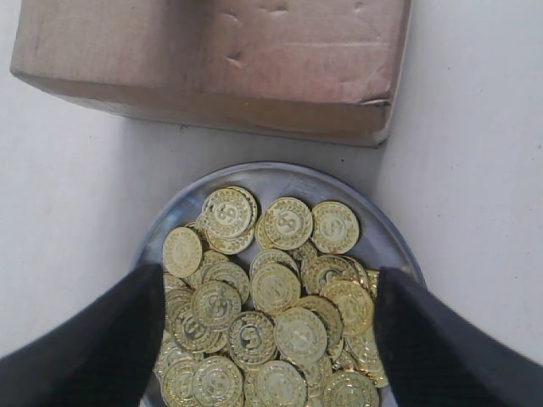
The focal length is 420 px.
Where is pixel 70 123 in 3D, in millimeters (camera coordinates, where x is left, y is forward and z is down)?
(162, 342, -50)

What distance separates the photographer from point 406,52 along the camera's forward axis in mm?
267

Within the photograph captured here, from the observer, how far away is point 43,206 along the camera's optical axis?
343 mm

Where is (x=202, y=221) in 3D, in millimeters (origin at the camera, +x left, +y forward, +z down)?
(47, 290, 26)

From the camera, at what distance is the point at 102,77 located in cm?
20.5

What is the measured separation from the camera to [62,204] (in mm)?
338

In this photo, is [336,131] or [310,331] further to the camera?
[310,331]

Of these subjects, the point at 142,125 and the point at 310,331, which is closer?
the point at 310,331

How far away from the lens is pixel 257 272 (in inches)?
10.80

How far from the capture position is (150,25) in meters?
0.199

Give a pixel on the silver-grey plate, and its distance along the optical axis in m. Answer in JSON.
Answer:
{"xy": [280, 178], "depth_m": 0.276}

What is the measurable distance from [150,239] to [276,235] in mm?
91

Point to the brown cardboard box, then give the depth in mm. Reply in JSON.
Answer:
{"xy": [255, 59], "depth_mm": 182}

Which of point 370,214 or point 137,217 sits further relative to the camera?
point 137,217

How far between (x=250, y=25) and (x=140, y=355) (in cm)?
14.0

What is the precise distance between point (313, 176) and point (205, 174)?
83mm

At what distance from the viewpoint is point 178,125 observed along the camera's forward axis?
0.313 m

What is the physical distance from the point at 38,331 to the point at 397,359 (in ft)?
1.068

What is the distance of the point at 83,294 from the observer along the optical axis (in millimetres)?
325
